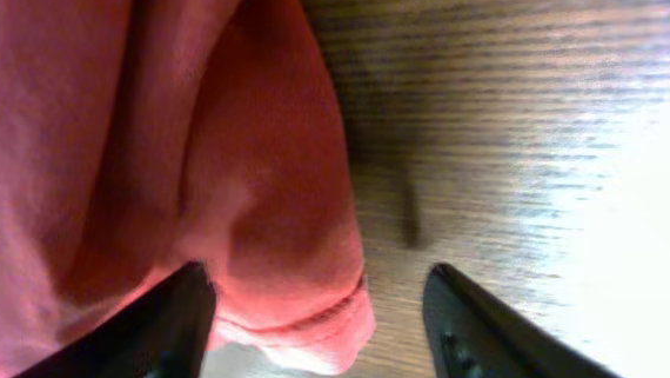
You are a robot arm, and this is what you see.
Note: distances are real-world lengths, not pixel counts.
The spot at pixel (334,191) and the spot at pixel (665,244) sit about 7 centimetres from each other.
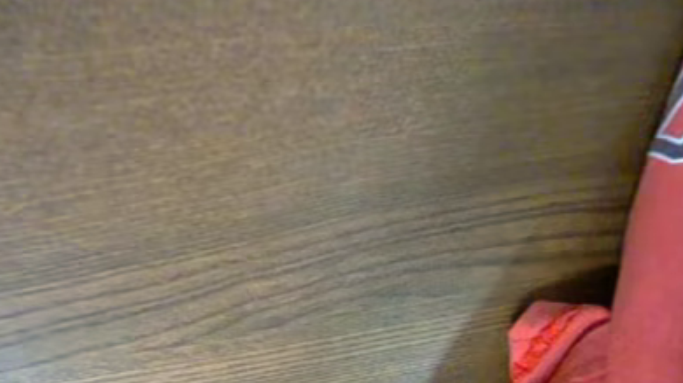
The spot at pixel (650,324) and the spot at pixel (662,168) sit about 7 centimetres from each other.
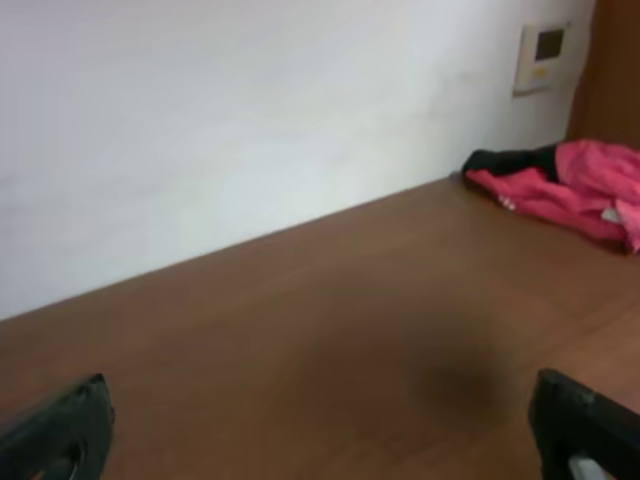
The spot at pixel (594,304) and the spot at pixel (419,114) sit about 41 centimetres from each other.
